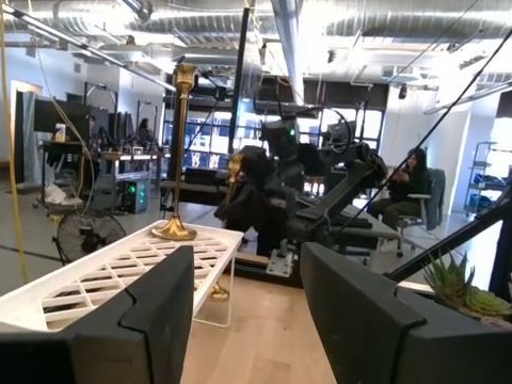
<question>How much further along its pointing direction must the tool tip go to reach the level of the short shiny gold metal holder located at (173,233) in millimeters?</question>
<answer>334 millimetres</answer>
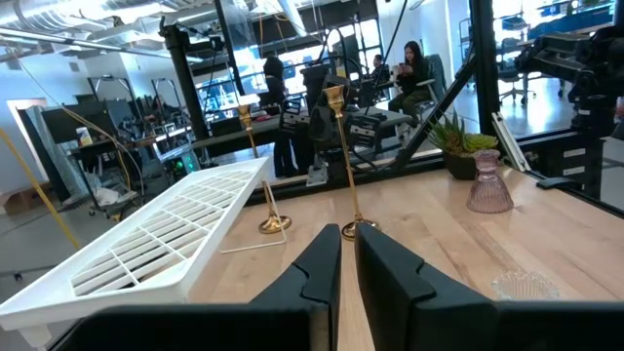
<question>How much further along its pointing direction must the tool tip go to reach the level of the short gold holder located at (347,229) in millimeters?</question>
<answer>388 millimetres</answer>
